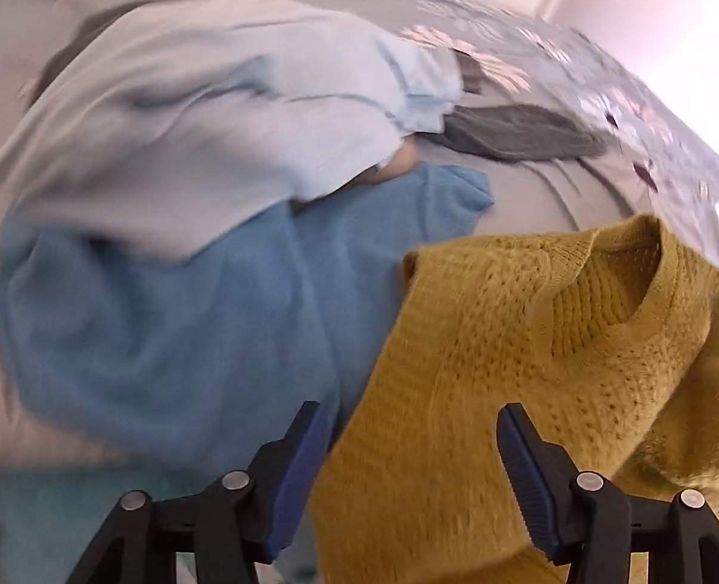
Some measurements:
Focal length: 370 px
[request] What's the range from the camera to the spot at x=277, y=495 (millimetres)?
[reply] 72
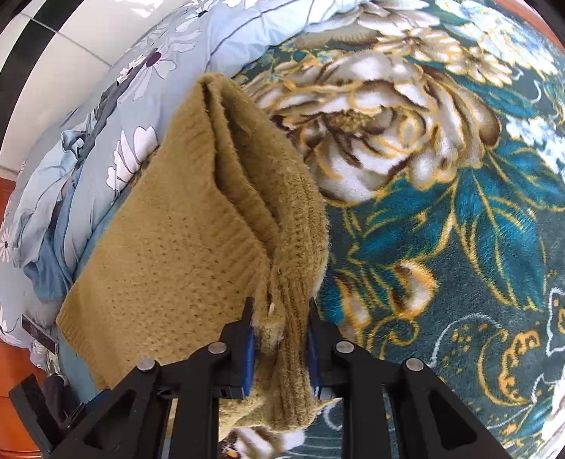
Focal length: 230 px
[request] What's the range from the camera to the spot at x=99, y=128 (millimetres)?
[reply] 335
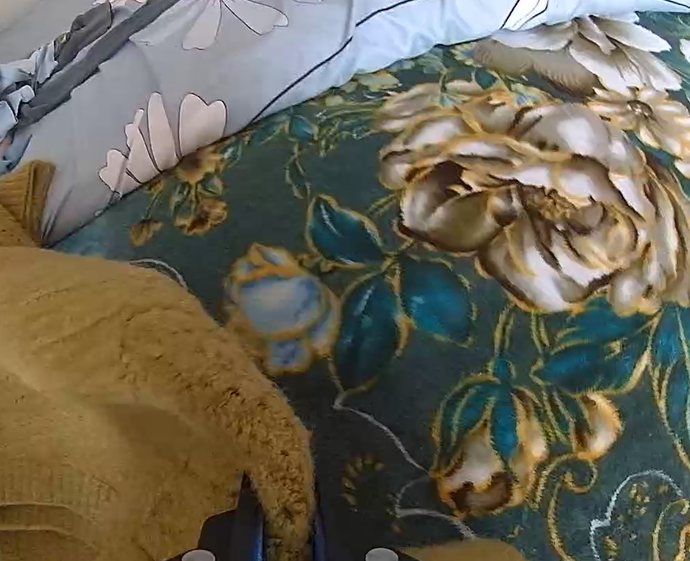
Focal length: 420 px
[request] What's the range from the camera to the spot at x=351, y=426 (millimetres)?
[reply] 211
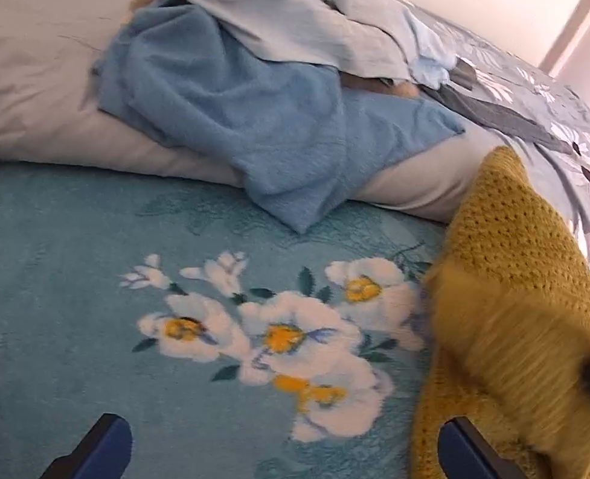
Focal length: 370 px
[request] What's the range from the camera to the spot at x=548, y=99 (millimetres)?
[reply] 782
